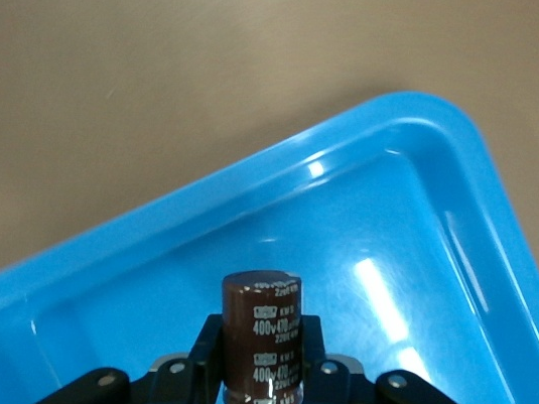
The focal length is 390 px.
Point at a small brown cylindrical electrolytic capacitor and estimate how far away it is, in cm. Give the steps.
Position in the image: (262, 299)
Edge pixels: (224, 345), (300, 343)
Size in the image = √((300 - 224)² + (345 - 343)²) = 76 px
True size ≈ 2.7 cm
Depth = focal length × true size / size in the image = 390 × 2.7 / 76 = 13.9 cm
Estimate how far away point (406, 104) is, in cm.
17.0
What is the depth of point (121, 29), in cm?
19.7
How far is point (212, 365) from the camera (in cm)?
13.1
